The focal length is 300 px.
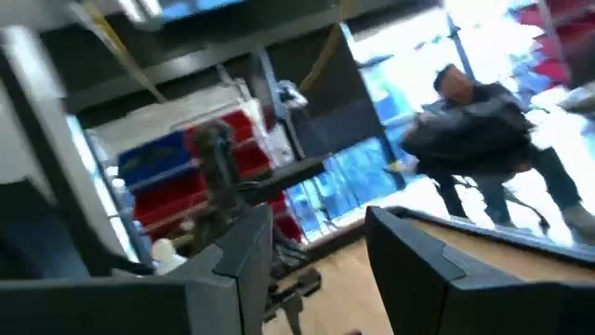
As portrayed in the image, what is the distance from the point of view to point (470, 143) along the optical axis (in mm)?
1131

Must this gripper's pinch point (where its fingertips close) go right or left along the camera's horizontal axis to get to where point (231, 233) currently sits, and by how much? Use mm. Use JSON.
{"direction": "left", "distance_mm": 28}

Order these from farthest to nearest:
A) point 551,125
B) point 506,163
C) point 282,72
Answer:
1. point 282,72
2. point 551,125
3. point 506,163

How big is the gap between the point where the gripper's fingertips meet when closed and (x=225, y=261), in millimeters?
51

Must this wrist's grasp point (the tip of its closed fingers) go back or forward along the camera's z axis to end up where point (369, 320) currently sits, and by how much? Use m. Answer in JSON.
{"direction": "forward", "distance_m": 0.352}

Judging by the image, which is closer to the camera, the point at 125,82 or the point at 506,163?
the point at 506,163

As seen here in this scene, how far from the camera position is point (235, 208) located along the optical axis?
0.521 metres

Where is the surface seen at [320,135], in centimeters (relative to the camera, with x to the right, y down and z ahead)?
(28.3, -39.5, 370.6)

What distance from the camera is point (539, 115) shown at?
120.4 cm

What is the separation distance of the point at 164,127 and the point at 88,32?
4.099 feet

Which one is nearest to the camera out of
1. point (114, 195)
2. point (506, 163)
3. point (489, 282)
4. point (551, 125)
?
point (489, 282)

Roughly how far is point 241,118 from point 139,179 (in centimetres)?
99.6

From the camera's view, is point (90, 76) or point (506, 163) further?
point (90, 76)

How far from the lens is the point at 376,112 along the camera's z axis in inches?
152.12

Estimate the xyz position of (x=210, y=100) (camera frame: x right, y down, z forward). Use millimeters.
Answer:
(-964, -753, 3366)

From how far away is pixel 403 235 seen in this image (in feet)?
0.266

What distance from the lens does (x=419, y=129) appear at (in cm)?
148.4

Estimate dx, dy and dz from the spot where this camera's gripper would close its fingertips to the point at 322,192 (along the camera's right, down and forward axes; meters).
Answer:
(0.296, 0.280, 3.608)

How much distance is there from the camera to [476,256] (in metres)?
0.508

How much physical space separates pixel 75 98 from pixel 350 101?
305.0 cm

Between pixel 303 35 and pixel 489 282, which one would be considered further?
pixel 303 35

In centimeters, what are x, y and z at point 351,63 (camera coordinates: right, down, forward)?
(68.3, -129.5, 376.7)

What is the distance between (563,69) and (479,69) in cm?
88.5

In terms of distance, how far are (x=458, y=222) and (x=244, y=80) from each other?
10.435 feet

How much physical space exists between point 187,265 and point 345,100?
12.620 ft

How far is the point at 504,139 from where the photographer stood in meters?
1.093

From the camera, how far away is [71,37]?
3.139 meters
